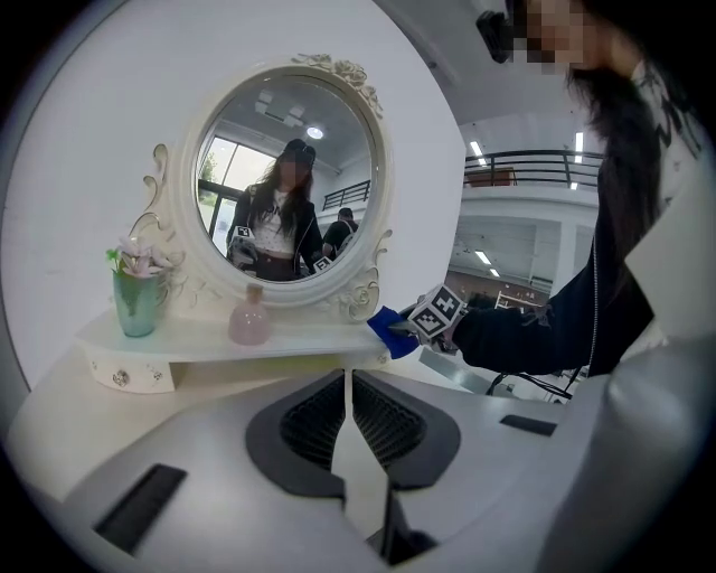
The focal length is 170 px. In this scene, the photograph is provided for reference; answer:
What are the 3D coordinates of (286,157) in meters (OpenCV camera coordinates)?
(-0.164, -0.302, 0.326)

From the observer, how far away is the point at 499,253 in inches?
135.75

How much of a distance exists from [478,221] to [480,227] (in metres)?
0.497

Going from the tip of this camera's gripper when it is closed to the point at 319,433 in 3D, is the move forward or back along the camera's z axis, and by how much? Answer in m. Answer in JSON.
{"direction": "back", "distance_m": 0.037}

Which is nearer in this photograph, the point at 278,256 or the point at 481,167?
the point at 278,256

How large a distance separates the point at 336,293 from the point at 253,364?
0.272 meters

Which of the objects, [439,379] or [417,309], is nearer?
[417,309]

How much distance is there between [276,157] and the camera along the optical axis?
1.023ft

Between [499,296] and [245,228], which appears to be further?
[499,296]

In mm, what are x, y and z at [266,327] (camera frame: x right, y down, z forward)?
(-170, 81, 294)

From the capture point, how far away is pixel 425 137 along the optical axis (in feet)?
1.777

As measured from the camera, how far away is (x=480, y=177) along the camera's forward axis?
7.722 ft

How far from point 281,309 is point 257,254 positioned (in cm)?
13.6

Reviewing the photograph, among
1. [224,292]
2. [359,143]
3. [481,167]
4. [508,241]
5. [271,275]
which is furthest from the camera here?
[508,241]

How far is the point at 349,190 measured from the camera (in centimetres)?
45.3

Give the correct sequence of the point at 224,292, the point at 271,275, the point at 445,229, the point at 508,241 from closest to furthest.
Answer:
the point at 224,292 → the point at 271,275 → the point at 445,229 → the point at 508,241

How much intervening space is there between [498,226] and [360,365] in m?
3.522

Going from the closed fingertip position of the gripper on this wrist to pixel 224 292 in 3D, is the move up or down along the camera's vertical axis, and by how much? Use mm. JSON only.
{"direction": "up", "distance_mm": 38}

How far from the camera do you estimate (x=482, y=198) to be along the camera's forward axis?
2.177 meters

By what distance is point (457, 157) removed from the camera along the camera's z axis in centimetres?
76.5

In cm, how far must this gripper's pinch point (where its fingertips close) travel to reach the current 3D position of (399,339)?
36.1

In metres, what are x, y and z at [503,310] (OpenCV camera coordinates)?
(0.291, 0.051, 0.268)

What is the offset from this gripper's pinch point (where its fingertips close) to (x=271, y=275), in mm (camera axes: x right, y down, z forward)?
(-207, -75, 259)

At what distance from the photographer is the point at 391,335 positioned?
0.450 m

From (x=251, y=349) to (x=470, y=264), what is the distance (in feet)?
16.347

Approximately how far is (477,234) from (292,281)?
427.9 cm

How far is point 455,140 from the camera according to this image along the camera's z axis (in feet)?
2.419
